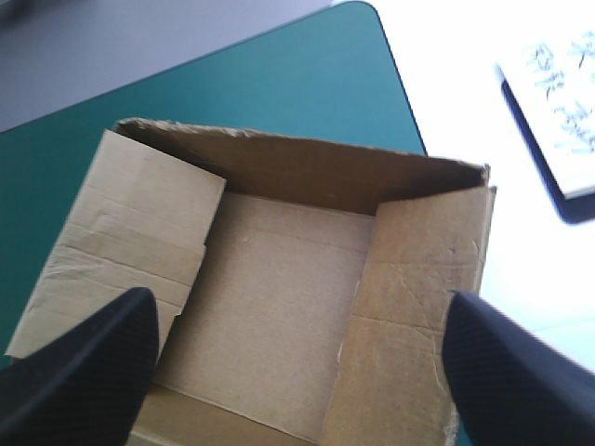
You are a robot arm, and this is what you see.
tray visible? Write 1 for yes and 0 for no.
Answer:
1
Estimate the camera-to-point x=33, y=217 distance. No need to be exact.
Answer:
Point x=33, y=217 sits about 20 in away.
